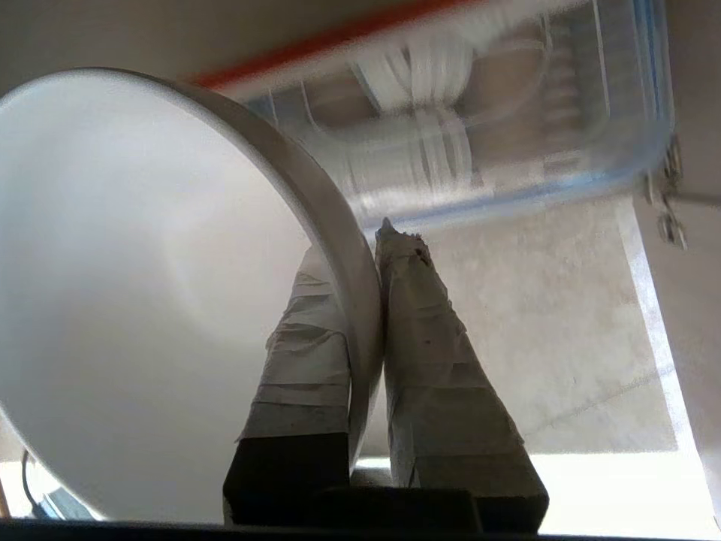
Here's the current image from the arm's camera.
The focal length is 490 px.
farther from viewpoint the surface at (582, 415) vs the surface at (41, 34): The surface at (582, 415).
estimated depth of the surface at (509, 34): 402 mm.
the surface at (650, 55) depth (from camera): 335 mm.
viewer distance to the surface at (698, 294): 443 mm.
camera range to the surface at (223, 333): 159 mm.
estimated depth of the surface at (544, 435): 692 mm.
